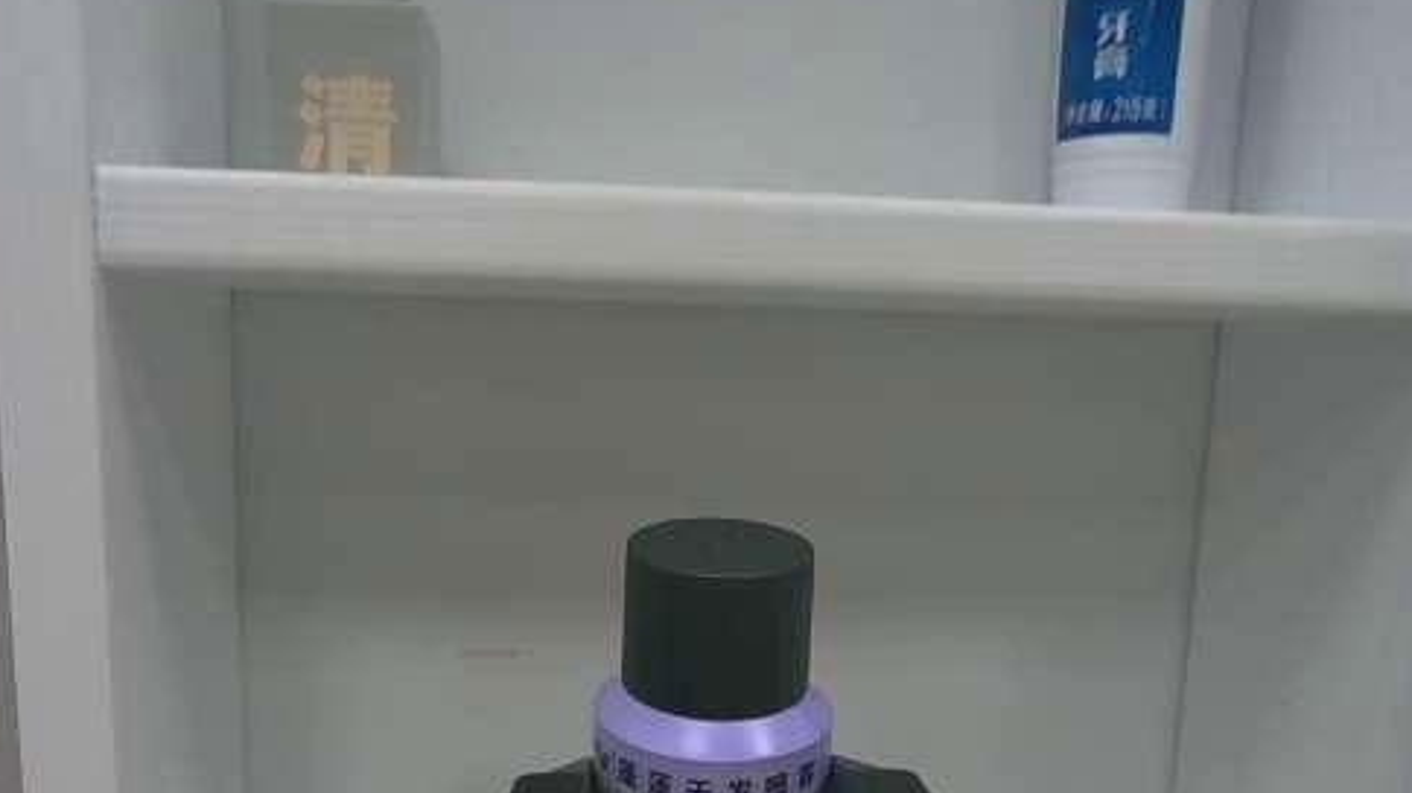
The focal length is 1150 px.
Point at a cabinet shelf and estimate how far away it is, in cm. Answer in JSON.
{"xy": [768, 246], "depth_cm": 20.1}
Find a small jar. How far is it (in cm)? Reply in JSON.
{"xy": [345, 83], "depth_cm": 22.4}
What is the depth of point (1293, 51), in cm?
26.3
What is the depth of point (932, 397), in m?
0.305
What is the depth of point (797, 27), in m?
0.279
